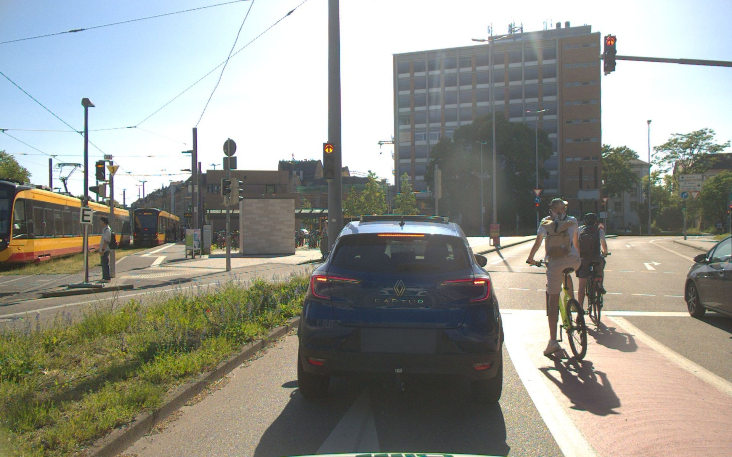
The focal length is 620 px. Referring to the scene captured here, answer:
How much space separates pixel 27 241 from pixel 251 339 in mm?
21530

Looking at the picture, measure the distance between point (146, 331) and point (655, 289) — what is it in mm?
12059

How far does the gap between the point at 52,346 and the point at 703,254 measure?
9.75 meters

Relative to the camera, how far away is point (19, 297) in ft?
48.0

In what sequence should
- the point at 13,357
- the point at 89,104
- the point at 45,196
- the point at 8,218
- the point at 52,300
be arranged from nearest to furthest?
the point at 13,357
the point at 52,300
the point at 89,104
the point at 8,218
the point at 45,196

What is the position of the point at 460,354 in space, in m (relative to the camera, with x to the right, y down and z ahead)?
(0.69, 0.97, 4.83)

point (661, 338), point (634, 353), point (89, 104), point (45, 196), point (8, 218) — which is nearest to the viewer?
point (634, 353)

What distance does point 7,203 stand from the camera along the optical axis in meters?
24.3

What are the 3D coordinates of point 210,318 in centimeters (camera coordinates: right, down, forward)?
(-221, 122, 840)

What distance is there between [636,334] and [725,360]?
1.64m

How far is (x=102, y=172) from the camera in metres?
19.1

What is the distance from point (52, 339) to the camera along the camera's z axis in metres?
6.79

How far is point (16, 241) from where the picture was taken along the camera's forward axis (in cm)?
2421

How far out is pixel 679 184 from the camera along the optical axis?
51.1 m

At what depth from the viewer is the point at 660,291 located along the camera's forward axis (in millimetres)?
14422

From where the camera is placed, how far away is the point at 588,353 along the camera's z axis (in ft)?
23.3

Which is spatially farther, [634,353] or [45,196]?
[45,196]

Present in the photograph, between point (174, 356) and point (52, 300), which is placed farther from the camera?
point (52, 300)

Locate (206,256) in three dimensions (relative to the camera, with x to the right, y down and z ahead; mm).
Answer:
(-7842, 1429, 29205)

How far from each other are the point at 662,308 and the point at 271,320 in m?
7.49

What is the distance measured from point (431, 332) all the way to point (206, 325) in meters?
3.99

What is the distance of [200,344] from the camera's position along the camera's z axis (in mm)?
6902

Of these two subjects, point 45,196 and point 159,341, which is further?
point 45,196
